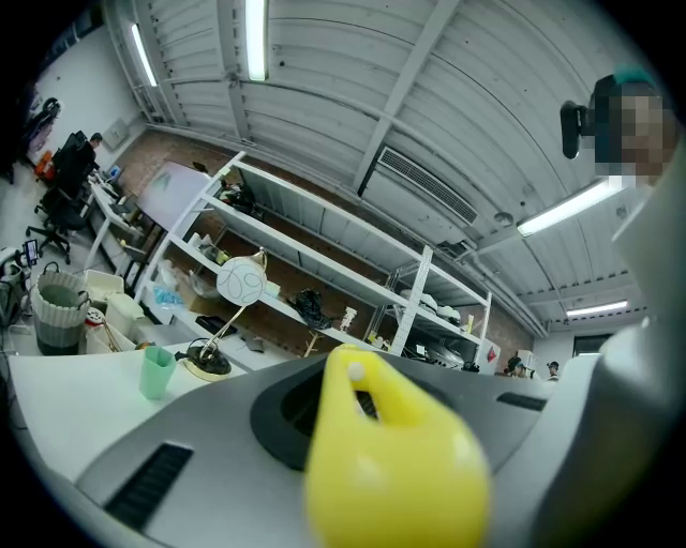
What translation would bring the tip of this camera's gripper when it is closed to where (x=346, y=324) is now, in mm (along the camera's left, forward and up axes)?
(2, 1074, -341)

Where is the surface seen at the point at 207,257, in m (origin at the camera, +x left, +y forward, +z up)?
(1.002, 0.961, 0.110)

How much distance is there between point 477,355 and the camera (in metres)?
1.268

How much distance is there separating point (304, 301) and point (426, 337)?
1649 mm

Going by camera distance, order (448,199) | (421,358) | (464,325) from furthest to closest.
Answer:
(448,199) > (464,325) > (421,358)

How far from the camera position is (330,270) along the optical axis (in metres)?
1.394

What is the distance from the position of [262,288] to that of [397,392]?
0.433 metres

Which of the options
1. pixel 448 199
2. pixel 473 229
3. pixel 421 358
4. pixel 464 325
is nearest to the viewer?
pixel 421 358

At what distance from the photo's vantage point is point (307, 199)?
4.314ft

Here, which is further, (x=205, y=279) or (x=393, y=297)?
(x=205, y=279)

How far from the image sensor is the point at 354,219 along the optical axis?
128.0cm

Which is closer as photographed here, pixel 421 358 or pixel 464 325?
pixel 421 358

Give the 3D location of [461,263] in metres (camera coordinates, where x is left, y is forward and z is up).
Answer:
(-1.678, 2.069, 0.127)

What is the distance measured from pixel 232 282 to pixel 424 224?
2101mm

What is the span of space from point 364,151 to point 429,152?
75.1cm

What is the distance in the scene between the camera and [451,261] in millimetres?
2194

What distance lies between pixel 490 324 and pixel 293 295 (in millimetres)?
3321

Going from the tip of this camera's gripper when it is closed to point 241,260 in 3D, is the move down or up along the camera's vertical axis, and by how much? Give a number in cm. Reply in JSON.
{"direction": "up", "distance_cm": 8.5}

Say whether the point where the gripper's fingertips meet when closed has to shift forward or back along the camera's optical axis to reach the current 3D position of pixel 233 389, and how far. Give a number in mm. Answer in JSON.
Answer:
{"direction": "back", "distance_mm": 49}

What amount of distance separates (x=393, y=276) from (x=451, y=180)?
4.386 ft

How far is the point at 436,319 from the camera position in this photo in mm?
1250

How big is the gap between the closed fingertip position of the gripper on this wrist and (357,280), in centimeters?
105.9

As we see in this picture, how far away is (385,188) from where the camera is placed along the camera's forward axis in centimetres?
169.6

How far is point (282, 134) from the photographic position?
5.999 feet

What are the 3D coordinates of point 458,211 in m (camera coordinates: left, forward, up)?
(-1.247, 1.531, 0.682)

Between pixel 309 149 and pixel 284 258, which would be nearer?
pixel 284 258

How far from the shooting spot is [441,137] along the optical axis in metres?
1.180
